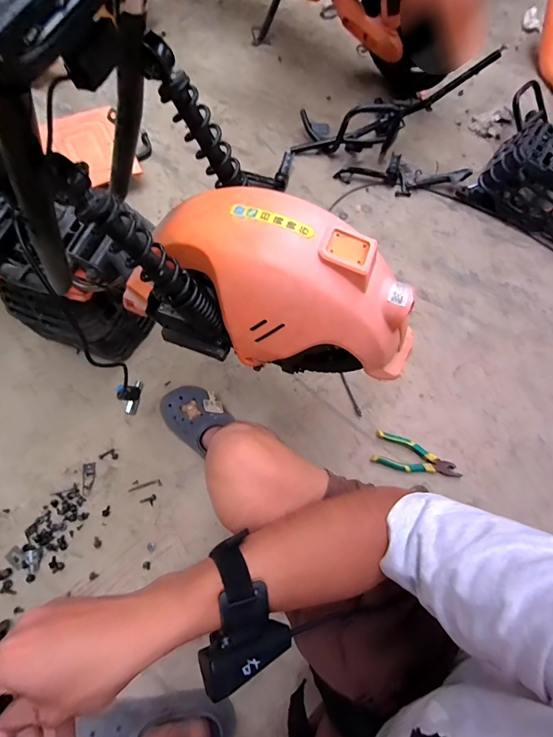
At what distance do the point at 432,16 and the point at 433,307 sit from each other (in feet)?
2.962

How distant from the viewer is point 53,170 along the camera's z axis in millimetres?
331

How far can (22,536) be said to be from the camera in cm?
71.8

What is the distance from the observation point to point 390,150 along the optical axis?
121.1 cm

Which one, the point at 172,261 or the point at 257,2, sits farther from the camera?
the point at 257,2

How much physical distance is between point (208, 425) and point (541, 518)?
739mm

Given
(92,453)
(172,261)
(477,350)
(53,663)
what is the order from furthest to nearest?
(477,350)
(92,453)
(172,261)
(53,663)

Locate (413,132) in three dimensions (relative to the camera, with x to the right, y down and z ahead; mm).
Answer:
(467, -805, 1236)

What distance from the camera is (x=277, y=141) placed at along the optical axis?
118.6 centimetres

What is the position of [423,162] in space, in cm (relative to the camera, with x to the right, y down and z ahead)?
(47.7, -66.9, 117.8)

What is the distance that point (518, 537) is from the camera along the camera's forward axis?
24.3 centimetres

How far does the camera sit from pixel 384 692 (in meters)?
0.366

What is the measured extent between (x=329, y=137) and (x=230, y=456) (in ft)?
3.654

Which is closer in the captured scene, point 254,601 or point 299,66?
point 254,601

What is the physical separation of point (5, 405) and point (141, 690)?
651mm

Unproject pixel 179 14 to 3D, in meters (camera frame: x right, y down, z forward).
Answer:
(-0.382, -1.400, 1.436)

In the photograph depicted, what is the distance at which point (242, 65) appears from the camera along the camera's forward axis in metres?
1.352

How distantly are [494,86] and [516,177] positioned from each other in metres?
0.603

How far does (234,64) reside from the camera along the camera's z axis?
1355 mm

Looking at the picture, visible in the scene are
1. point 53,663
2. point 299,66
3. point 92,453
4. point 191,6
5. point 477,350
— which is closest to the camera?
point 53,663

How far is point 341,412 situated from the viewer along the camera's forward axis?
84.2 cm

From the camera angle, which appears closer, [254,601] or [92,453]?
[254,601]

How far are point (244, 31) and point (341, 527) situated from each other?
1826mm
